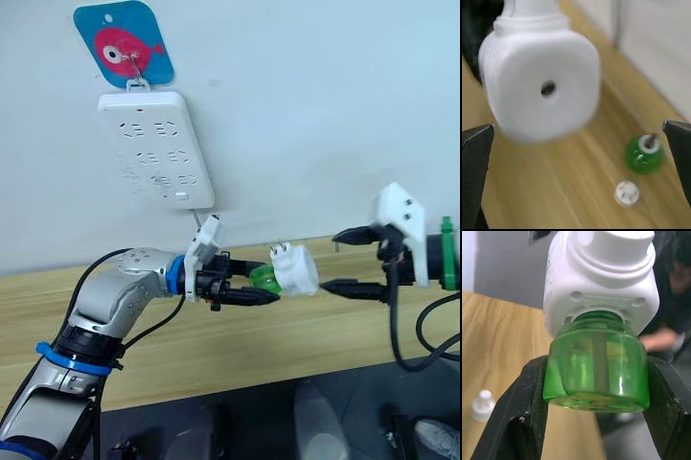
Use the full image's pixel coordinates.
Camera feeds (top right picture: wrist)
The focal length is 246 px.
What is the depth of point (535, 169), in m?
0.33
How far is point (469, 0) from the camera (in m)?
0.17
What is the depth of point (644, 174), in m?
0.30
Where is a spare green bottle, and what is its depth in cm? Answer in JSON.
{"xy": [645, 154], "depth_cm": 28.5}
